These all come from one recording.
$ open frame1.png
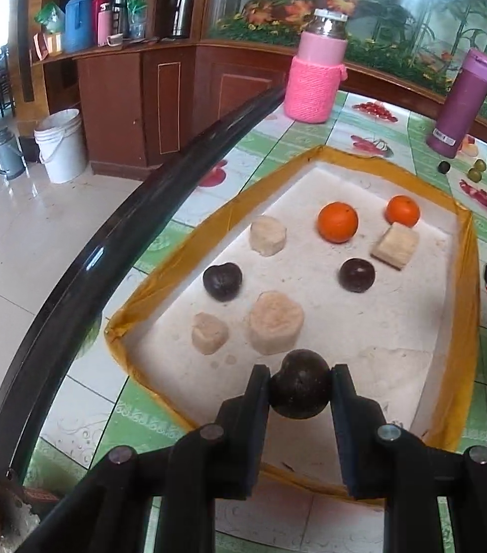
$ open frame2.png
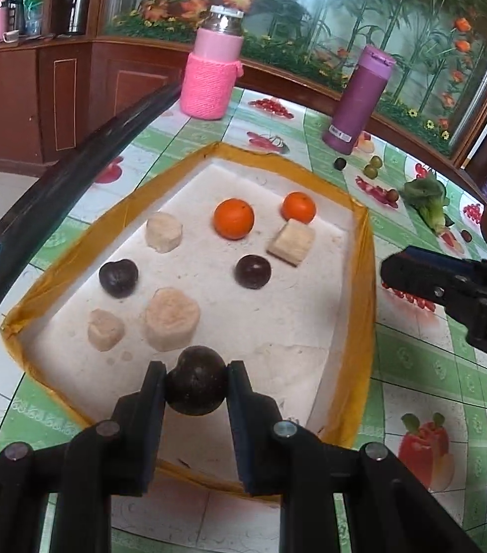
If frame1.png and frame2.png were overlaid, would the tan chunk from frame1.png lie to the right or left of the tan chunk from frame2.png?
right
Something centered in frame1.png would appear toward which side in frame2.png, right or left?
left
